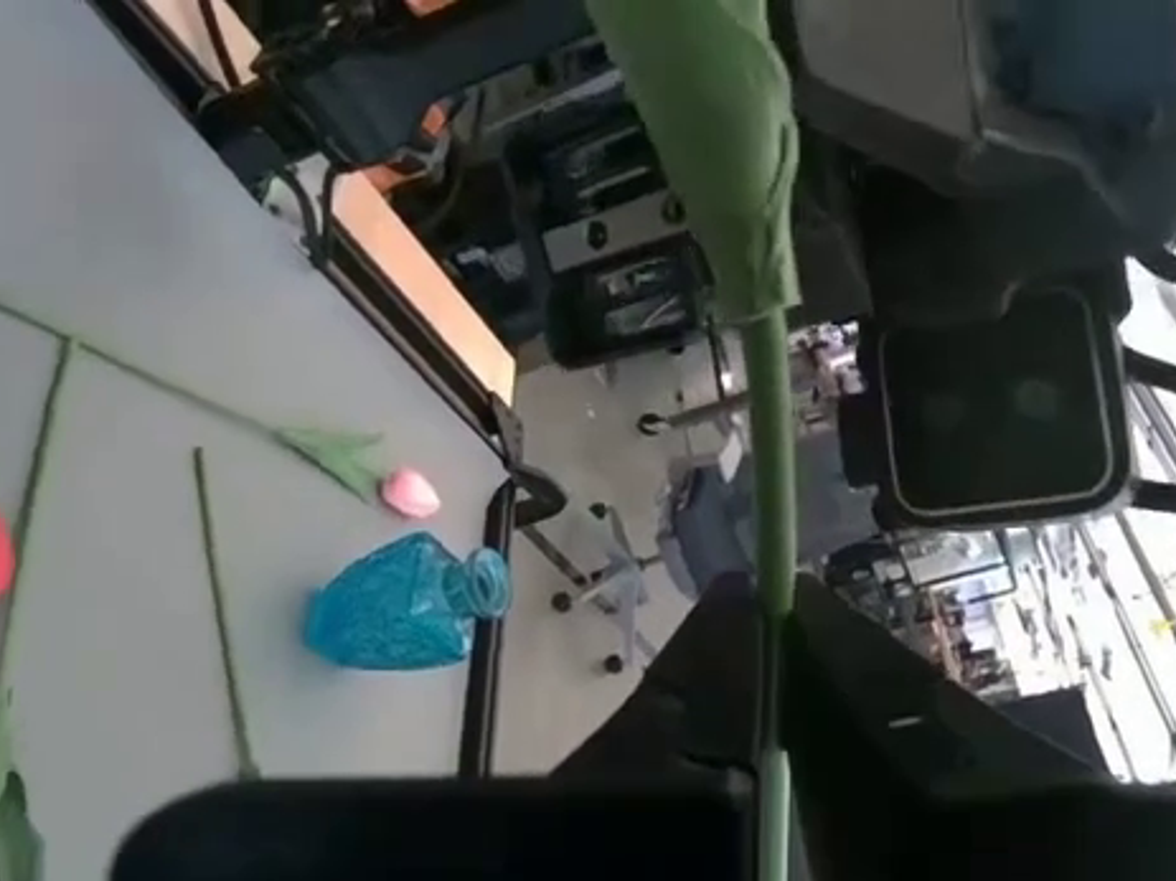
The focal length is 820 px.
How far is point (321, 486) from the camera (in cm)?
57.8
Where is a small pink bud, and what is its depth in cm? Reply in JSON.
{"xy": [412, 491], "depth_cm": 64.2}
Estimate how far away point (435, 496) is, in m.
0.667
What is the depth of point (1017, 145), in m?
0.115
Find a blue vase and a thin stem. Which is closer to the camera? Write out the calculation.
Blue vase: at (402, 605), depth ≈ 49.5 cm
Thin stem: at (770, 519), depth ≈ 9.6 cm
Compare the depths: 9.6 < 49.5
Closer: thin stem
